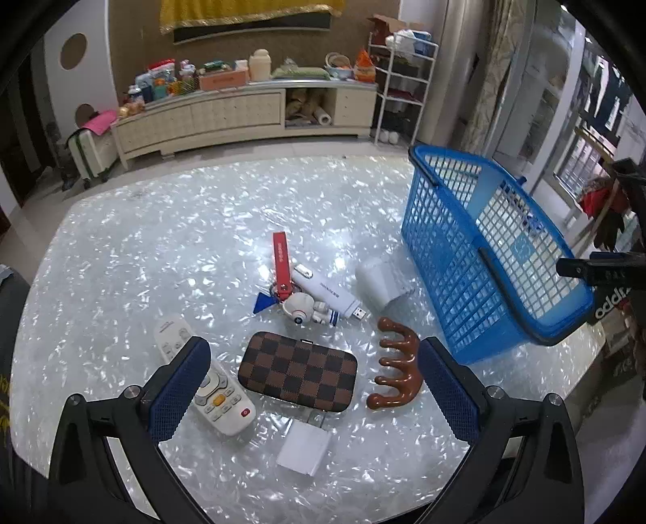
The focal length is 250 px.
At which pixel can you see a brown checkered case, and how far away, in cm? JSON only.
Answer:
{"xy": [298, 371], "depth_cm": 21.4}

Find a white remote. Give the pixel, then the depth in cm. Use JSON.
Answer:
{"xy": [210, 383], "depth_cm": 19.2}

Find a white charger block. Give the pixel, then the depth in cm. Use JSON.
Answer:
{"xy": [305, 445], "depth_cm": 16.6}

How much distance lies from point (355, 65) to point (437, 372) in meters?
1.806

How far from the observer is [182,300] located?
269 millimetres

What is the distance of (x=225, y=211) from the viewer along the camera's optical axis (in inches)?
14.57

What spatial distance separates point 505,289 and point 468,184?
0.255m

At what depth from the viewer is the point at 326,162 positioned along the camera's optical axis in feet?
1.589

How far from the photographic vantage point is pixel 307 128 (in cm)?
148.1

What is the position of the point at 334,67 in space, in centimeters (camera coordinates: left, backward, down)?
(-11.0, -124.8, -133.2)

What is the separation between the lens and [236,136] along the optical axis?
1.393 meters

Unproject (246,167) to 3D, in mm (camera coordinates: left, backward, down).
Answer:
(145, -455, -203)

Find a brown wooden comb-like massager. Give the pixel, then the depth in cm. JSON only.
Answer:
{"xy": [410, 369], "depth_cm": 22.4}

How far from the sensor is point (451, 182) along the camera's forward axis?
32.3cm

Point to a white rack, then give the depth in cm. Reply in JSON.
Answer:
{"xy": [403, 88], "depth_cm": 146.4}

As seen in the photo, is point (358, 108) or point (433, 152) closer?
point (433, 152)

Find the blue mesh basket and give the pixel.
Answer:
(484, 250)

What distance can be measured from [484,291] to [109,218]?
59.4 centimetres

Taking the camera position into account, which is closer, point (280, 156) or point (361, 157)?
point (361, 157)

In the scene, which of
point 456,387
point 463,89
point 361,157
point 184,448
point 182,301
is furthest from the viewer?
point 463,89

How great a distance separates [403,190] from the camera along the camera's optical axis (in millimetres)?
444

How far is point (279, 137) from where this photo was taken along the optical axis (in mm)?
1535

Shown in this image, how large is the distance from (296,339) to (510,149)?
2.506 m
